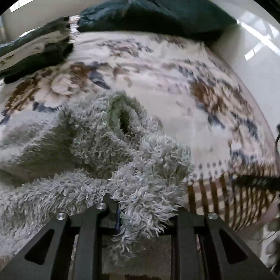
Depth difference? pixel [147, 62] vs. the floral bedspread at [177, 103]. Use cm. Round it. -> approx. 7 cm
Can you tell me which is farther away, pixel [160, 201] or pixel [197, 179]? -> pixel [197, 179]
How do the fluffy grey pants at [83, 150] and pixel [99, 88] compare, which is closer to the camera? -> the fluffy grey pants at [83, 150]
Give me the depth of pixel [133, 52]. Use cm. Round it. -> approx. 40 cm
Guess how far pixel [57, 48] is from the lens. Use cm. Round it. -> approx. 30 cm
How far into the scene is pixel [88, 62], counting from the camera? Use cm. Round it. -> approx. 35 cm
